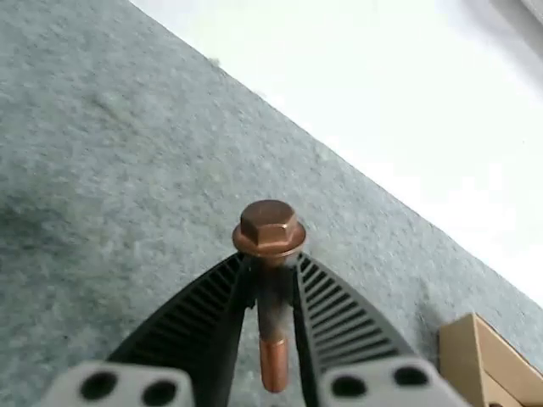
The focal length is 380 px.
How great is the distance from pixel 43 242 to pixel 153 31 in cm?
29.3

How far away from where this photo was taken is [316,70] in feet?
1.394

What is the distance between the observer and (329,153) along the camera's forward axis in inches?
19.16

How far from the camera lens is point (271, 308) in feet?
0.394

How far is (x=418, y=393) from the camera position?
0.223 ft

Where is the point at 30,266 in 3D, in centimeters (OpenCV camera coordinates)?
(-11.8, 3.1, 18.7)

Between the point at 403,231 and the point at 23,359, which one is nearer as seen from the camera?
the point at 23,359

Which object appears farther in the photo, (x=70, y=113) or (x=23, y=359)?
(x=70, y=113)

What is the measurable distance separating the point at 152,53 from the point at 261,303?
0.342 metres

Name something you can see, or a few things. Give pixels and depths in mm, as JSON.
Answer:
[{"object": "copper bolt", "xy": [270, 238], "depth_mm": 109}]

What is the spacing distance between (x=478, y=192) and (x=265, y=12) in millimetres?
350

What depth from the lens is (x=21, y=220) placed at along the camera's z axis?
199 millimetres

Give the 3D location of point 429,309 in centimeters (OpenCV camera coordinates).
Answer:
(17.1, 11.7, 41.8)

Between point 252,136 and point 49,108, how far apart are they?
20.0 centimetres

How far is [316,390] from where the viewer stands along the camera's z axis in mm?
74

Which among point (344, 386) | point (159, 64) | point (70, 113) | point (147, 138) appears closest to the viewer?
point (344, 386)

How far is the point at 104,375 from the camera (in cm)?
7.3

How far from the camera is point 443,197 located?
515mm
